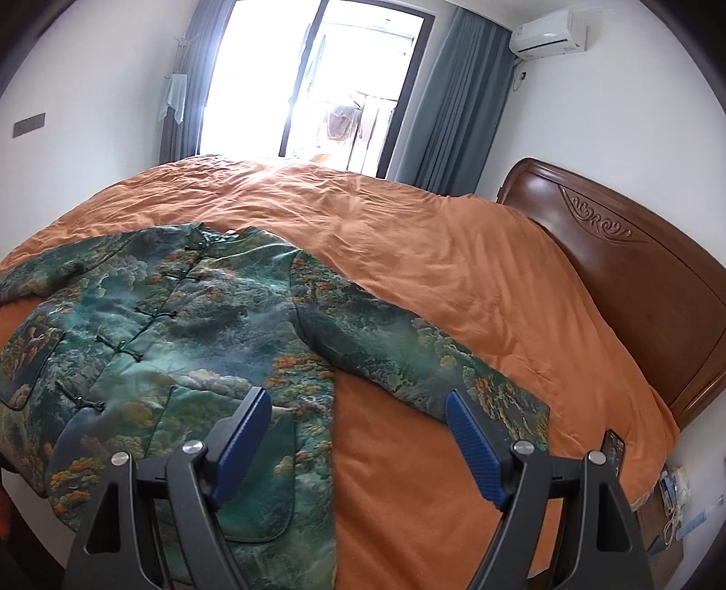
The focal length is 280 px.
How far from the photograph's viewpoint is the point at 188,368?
267 millimetres

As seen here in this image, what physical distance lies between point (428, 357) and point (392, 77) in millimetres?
2832

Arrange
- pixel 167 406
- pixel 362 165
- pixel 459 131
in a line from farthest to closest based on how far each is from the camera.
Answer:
pixel 362 165 > pixel 459 131 > pixel 167 406

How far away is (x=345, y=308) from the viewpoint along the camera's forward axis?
44.0 centimetres

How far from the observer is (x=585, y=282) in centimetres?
86.4

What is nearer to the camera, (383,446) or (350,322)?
(383,446)

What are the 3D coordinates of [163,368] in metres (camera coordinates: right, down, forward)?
(-0.215, 0.062, 0.249)

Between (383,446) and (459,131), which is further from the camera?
(459,131)

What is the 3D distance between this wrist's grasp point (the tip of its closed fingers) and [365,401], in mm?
214

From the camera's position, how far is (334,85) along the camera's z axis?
6.689 feet

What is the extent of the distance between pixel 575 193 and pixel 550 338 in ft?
3.254

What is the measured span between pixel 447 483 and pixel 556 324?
55.2 centimetres

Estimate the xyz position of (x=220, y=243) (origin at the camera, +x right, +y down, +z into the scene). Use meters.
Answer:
(-0.277, -0.140, 0.505)

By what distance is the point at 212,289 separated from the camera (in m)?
0.393

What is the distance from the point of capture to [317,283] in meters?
0.469

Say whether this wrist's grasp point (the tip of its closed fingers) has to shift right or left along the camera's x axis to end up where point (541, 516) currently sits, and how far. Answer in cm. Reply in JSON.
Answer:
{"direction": "right", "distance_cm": 4.7}

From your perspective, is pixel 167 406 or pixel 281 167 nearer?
pixel 167 406

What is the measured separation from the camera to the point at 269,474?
0.207m

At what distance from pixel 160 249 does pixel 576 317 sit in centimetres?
105.2

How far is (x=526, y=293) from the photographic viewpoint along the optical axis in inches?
27.18

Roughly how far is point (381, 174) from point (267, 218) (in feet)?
6.922

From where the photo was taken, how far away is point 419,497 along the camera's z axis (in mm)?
243

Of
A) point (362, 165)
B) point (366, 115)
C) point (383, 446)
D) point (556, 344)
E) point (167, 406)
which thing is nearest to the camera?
point (167, 406)

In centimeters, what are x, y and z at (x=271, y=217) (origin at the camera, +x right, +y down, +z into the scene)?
(-23.4, -25.8, 69.9)

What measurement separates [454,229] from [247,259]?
84.6cm

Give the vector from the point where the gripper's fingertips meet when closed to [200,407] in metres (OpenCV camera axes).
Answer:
(-0.152, 0.055, 0.098)

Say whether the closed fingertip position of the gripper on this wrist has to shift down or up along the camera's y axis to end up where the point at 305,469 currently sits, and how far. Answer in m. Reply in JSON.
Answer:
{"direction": "down", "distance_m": 0.107}
